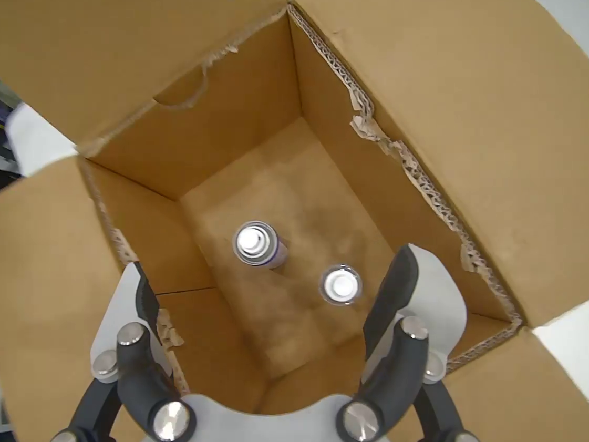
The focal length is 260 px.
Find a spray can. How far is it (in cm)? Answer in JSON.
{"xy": [256, 243], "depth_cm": 24.0}
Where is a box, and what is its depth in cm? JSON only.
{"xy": [410, 101], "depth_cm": 18.1}
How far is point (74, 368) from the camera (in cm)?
18.8
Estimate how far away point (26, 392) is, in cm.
19.0
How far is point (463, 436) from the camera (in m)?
0.067
